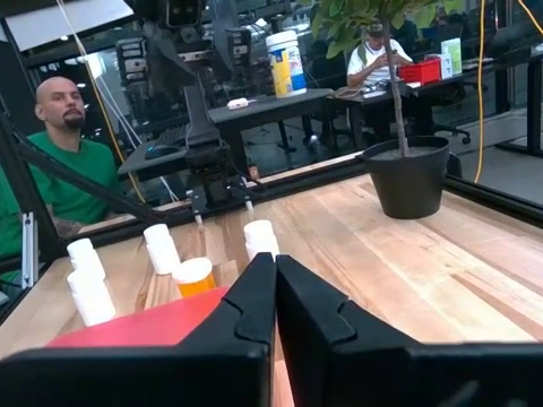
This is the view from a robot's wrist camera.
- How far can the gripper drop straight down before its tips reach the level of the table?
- 19.6 cm.
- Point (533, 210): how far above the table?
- 1.8 cm.
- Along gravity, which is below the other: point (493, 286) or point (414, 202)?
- Point (493, 286).
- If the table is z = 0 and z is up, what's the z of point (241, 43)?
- 30.0 cm.
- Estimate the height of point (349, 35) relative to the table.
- 27.4 cm.
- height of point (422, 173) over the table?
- 7.1 cm.
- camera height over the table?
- 25.1 cm.
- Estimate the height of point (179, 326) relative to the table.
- 4.8 cm.
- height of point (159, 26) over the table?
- 34.8 cm.
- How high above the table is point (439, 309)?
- 0.0 cm.
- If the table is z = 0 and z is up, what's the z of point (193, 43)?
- 31.3 cm.
